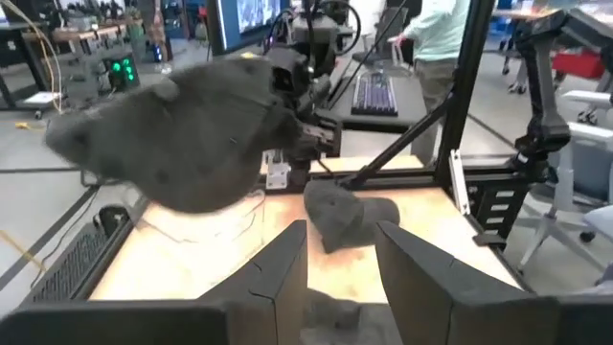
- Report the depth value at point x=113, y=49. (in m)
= 4.67
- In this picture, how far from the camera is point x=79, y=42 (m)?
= 4.09
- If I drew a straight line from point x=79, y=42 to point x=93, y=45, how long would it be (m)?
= 0.26
